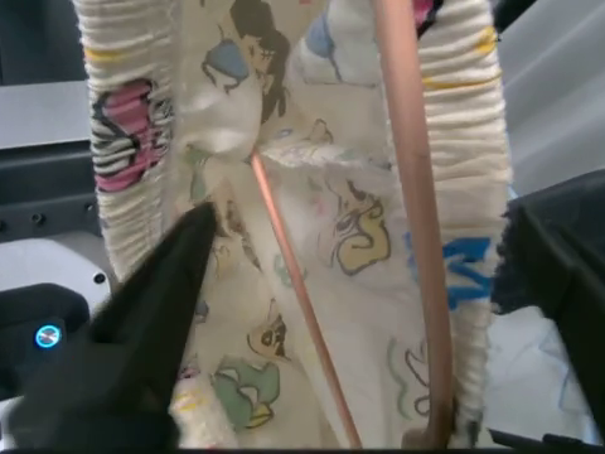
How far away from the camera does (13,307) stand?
29.4 centimetres

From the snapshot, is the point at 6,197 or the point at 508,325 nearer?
the point at 6,197

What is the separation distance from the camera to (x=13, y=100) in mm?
303

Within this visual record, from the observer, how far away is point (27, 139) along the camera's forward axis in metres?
0.298

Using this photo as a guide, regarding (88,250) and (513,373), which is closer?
(88,250)

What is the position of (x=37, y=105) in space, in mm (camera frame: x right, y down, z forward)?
(-190, -88, 305)

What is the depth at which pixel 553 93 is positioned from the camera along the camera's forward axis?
3.848 feet

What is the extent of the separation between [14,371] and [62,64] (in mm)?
225

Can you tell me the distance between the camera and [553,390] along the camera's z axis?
1211mm

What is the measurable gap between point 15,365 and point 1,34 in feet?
0.789

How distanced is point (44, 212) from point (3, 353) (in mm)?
102

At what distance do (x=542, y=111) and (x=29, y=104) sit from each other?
1.361 meters

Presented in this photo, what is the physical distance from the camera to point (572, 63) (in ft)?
3.574

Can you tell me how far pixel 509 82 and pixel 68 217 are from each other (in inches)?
52.68

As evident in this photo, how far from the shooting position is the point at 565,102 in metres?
1.149

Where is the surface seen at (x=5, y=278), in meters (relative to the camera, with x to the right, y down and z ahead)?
(-0.201, 0.035, 0.289)

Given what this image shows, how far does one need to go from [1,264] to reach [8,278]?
0.011 meters

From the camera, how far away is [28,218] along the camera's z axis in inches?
12.34

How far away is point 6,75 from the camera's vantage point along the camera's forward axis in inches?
12.22

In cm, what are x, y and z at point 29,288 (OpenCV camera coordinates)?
(-18.6, 4.2, 29.1)
